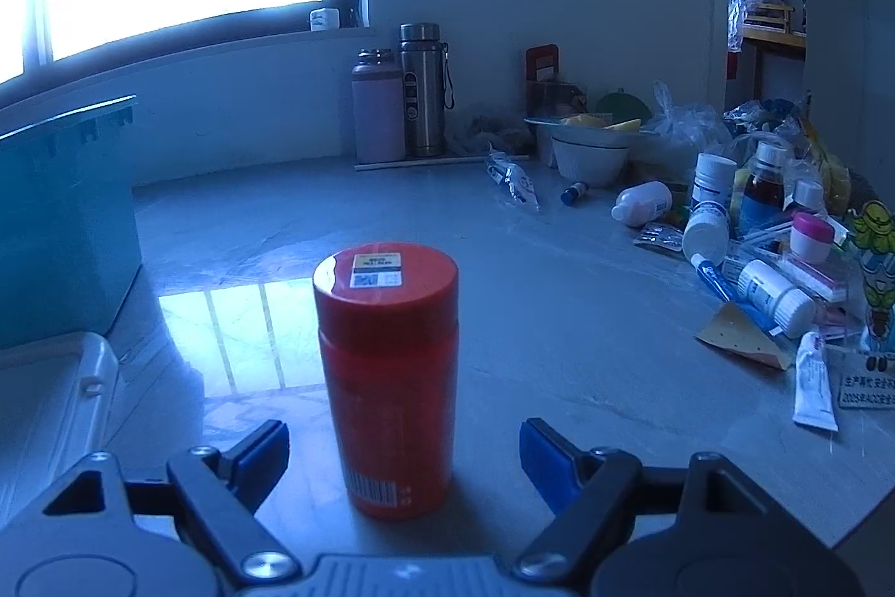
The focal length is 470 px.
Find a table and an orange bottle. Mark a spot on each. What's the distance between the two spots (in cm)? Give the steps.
Table: pixel (539, 334), depth ≈ 30.8 cm
Orange bottle: pixel (387, 378), depth ≈ 14.8 cm
Difference in the image plane ≈ 9.3 cm
Depth difference = 30.8 - 14.8 = 16.0 cm
Total distance = sqrt(difference in the image plane^2 + depth difference^2) = sqrt(9.3^2 + 16.0^2) = 18.5 cm
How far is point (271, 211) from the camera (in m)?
0.556
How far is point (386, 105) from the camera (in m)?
0.690
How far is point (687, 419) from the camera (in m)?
0.230
